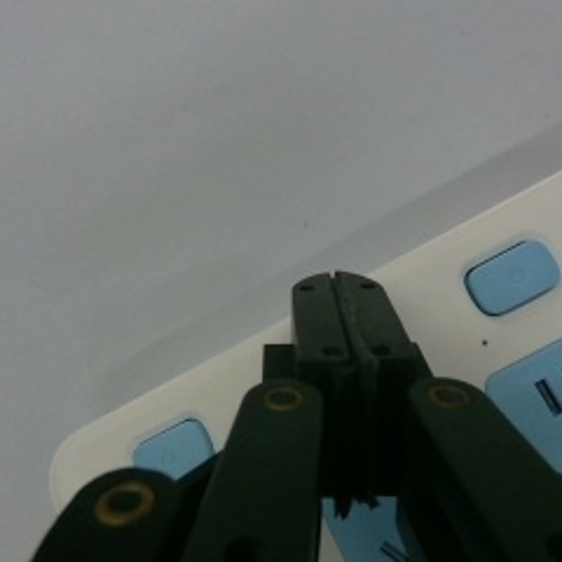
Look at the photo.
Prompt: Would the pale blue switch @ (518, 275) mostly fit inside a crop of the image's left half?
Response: no

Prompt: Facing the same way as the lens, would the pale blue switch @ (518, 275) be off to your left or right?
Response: right

